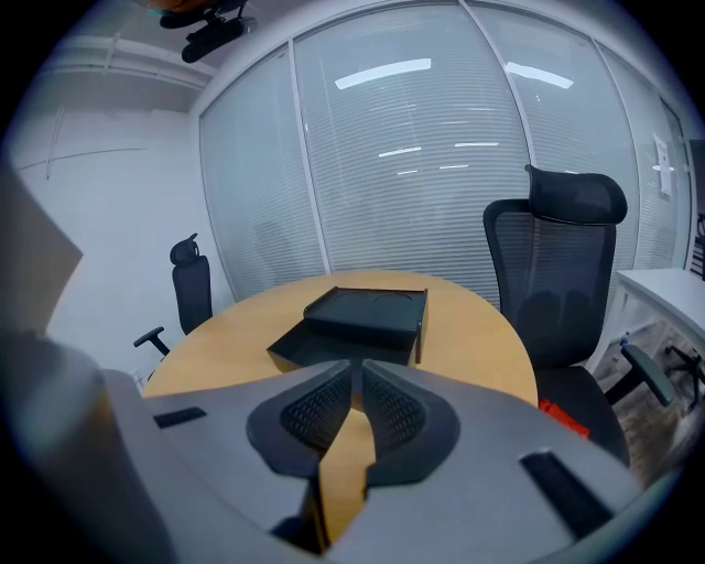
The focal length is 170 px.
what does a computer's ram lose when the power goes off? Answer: the data stored in it
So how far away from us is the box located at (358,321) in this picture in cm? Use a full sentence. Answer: The box located at (358,321) has a depth from the camera of 30 cm.
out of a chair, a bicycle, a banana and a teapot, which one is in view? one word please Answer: chair
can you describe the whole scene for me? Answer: this is a wide fisheye view of an office-like room, with a gripper's dark fingers in the foreground. a dark open container sits on a round wooden-looking table, with black mesh chairs nearby. behind it are a white wall and tall glass panels with blinds.
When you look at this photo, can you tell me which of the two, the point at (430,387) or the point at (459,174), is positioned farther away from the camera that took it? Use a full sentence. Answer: When the point at (430,387) and the point at (459,174) are compared by camera distance, the farther is the point at (459,174).
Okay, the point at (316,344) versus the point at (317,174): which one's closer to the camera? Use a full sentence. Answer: Between the point at (316,344) and the point at (317,174), the one more in the foreground is the point at (316,344).
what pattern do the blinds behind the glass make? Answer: thin horizontal stripes
